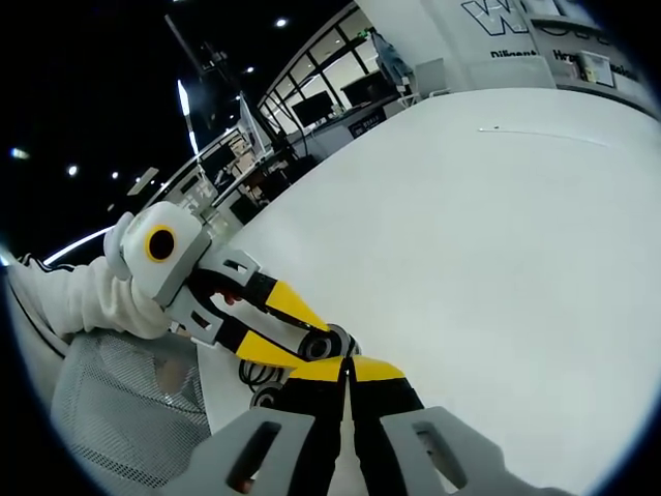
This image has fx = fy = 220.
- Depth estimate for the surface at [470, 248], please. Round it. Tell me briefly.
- That's 15 centimetres.
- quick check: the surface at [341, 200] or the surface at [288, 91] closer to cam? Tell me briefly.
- Should be the surface at [341, 200].
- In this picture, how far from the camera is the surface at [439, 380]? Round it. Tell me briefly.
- The camera is 9 centimetres from the surface at [439, 380].
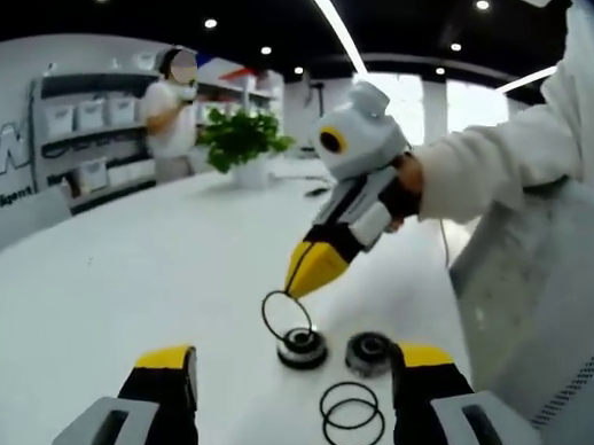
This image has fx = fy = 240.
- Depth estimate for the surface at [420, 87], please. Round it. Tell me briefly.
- That's 418 centimetres.
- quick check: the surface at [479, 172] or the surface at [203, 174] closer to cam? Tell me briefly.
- Should be the surface at [479, 172].
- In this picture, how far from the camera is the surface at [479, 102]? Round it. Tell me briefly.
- The camera is 369 centimetres from the surface at [479, 102].
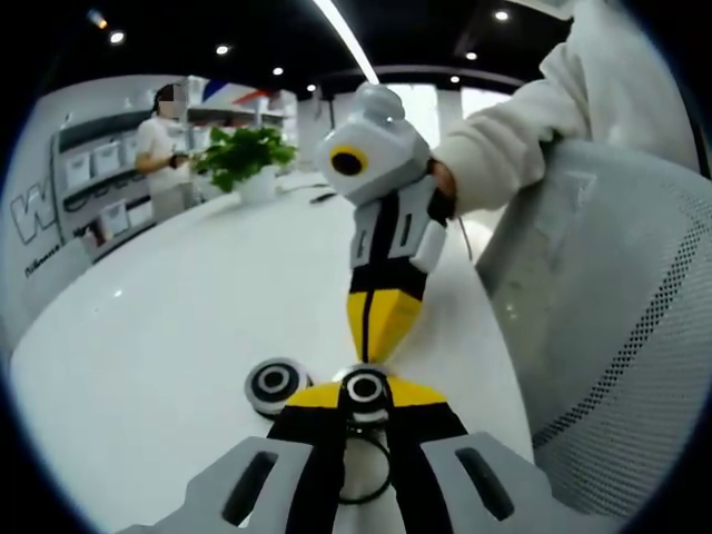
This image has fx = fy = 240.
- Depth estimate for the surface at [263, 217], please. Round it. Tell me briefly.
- That's 56 centimetres.
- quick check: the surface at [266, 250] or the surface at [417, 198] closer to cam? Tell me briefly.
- Should be the surface at [417, 198].
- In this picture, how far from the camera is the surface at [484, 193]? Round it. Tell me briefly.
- The camera is 21 centimetres from the surface at [484, 193].
